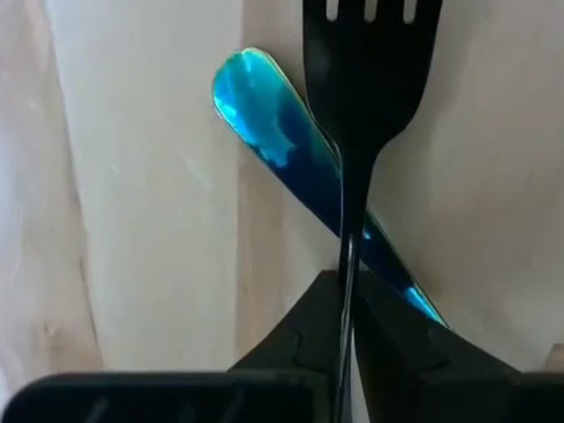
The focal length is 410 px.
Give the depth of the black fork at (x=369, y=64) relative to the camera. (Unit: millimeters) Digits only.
76
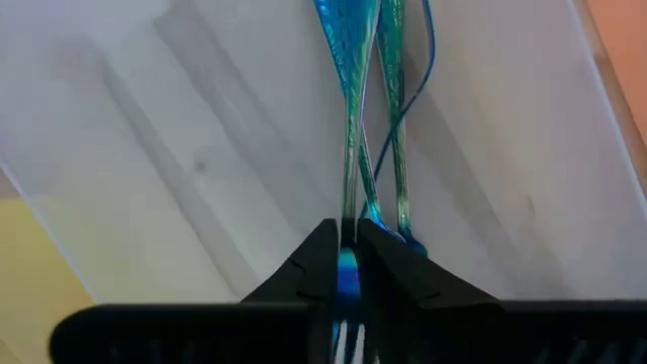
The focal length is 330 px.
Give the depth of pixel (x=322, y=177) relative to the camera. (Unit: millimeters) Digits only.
171
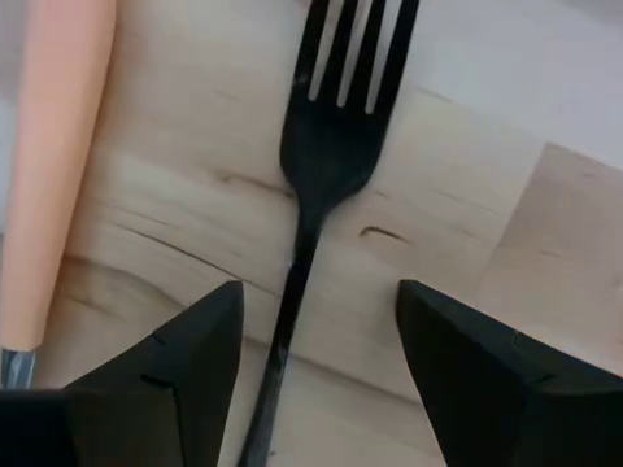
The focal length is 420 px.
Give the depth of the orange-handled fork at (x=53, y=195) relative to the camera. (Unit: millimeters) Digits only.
103
